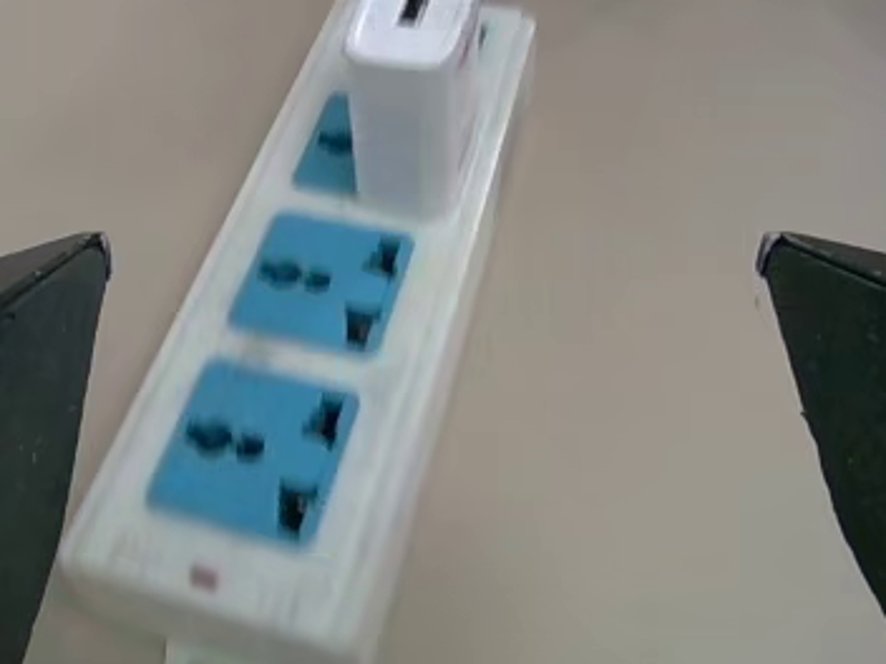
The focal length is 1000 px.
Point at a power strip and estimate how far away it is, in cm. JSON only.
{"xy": [240, 529], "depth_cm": 18.2}
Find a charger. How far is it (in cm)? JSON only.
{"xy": [414, 33], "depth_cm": 20.1}
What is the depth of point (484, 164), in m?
0.236
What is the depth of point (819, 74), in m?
0.293
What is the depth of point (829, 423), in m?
0.091
